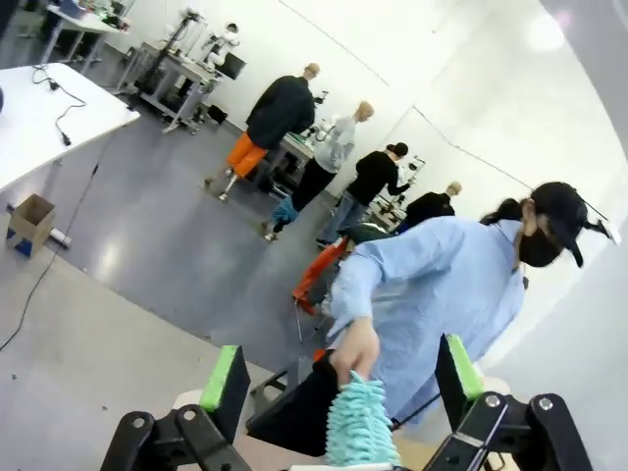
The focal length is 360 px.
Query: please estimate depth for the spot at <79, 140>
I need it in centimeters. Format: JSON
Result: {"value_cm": 102.7}
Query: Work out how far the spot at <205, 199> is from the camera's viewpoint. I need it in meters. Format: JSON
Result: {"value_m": 3.338}
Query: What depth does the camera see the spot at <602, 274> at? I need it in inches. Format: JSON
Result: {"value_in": 69.0}
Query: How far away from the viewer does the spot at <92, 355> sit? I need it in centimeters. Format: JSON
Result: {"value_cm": 135.6}
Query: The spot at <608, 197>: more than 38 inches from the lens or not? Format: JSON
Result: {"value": true}
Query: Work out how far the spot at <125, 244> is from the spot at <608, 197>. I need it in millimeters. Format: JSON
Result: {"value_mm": 3738}
